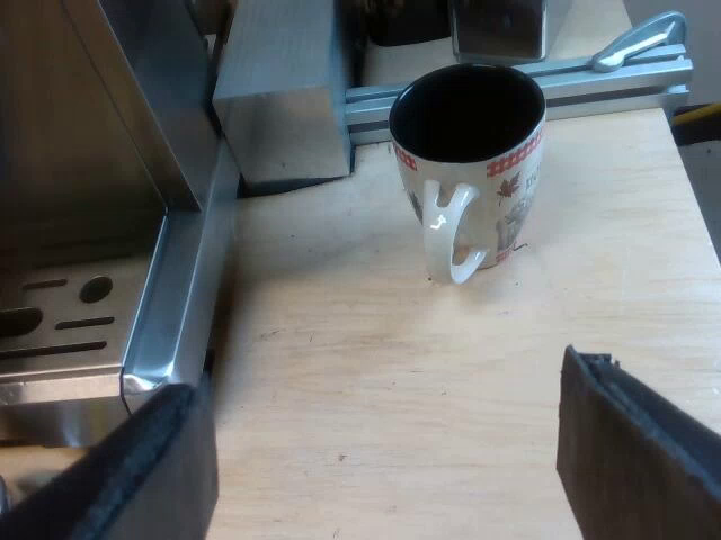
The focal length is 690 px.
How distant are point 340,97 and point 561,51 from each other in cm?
19.3

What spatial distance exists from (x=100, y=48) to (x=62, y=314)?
0.472 ft

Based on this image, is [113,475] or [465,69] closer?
[113,475]

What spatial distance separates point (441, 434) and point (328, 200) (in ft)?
0.665

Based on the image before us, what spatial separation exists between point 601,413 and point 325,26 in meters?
0.435

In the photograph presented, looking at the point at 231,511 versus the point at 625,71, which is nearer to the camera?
the point at 231,511

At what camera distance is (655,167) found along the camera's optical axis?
1.494ft

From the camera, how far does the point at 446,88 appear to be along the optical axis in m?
0.395

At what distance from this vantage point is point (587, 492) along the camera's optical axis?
0.104 metres

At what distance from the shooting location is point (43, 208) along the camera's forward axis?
42.6 cm

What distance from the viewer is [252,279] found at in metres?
0.456

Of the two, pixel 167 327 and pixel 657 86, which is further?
pixel 657 86

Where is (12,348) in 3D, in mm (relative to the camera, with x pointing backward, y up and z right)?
(-373, -36, -192)

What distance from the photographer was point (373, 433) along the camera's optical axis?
36.7cm

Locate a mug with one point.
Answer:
(468,158)

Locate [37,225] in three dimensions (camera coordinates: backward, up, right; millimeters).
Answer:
(-431, 35, -207)

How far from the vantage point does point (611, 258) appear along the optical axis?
0.415m

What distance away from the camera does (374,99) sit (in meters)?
0.504
